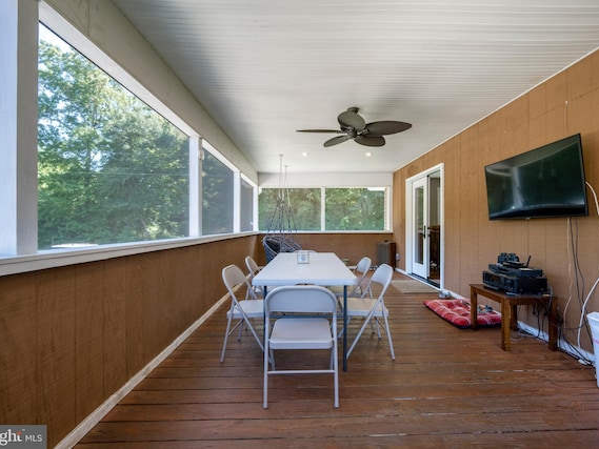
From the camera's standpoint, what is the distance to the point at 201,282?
10.9 feet

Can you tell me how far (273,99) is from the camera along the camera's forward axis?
3176 millimetres

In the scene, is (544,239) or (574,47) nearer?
(574,47)

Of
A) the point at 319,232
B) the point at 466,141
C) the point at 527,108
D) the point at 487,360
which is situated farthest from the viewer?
the point at 319,232

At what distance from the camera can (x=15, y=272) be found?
117cm

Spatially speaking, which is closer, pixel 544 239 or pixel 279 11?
pixel 279 11

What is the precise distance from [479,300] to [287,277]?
3062 mm

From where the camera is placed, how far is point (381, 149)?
5.21 metres

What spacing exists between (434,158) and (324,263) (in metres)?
3.51

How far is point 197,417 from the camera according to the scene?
1.68 meters

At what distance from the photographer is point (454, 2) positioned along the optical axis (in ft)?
5.67

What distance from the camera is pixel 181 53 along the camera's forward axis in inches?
92.6

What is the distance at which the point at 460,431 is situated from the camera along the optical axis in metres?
1.50

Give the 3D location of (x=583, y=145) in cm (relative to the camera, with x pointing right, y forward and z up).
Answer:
(246, 221, 68)

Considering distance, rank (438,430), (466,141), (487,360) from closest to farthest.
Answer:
(438,430) → (487,360) → (466,141)

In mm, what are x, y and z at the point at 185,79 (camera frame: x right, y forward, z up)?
(-1151, 2788, 1482)

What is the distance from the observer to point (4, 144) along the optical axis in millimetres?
1239

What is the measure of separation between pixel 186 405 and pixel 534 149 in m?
3.64

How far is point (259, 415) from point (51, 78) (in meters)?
2.27

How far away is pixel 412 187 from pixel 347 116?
3.82m

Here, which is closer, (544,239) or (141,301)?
(141,301)

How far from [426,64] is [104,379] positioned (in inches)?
137

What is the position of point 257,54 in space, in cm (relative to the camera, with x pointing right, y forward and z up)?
(-36, 233, 147)
